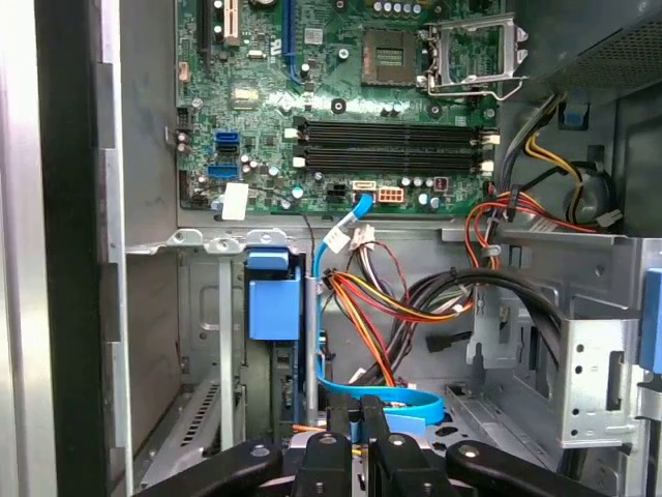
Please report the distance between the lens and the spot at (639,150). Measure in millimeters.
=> approx. 312 millimeters
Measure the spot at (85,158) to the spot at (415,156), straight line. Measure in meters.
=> approx. 0.227 meters
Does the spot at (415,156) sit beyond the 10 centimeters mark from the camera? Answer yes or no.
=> yes
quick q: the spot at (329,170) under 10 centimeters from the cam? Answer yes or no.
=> no
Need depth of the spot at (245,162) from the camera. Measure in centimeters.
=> approx. 30.2 centimeters
